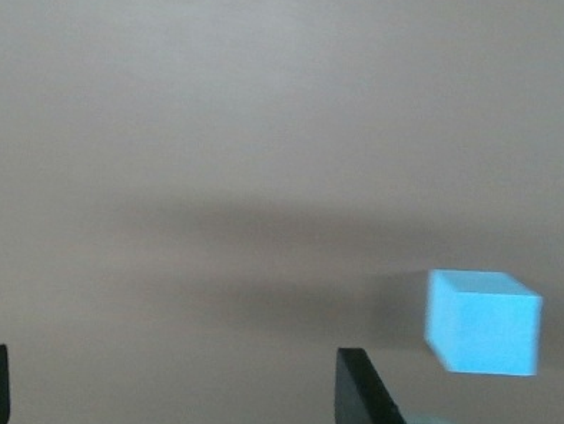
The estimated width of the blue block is 8.2 cm.
